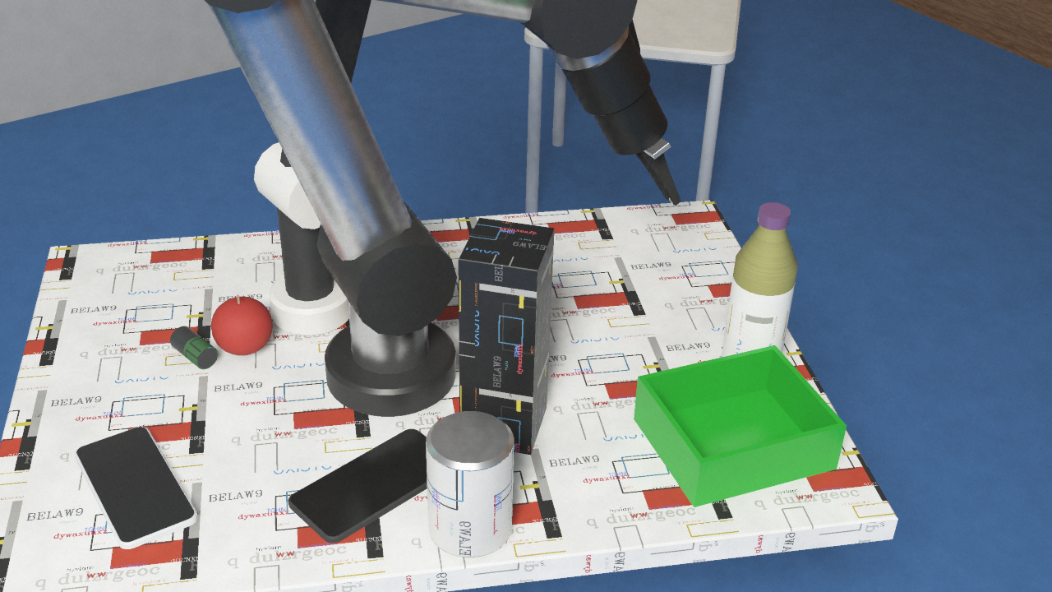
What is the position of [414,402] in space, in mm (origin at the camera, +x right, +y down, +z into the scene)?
(-109, 105, 1214)

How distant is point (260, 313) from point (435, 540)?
338 mm

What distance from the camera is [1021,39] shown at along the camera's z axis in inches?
143.20

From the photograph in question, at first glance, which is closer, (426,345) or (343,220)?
(343,220)

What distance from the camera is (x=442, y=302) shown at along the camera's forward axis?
1177 mm

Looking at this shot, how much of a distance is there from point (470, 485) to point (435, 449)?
0.04 meters

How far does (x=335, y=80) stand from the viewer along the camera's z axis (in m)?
1.03

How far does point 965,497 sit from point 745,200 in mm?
1016

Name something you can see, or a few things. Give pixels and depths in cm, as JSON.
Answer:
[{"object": "bin", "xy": [735, 420], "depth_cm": 122.4}, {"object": "can", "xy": [469, 483], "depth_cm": 101.7}]

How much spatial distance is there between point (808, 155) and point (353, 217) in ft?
7.27

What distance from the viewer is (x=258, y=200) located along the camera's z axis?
288.0cm

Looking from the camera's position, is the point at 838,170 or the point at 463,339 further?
the point at 838,170

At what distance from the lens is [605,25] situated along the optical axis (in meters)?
1.13

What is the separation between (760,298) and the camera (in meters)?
1.21

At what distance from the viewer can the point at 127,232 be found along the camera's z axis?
2754 mm

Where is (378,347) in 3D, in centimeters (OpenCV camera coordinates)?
(-14.3, 5.0, 120.1)

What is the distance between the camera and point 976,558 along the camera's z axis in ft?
6.60

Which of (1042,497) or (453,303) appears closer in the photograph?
(453,303)
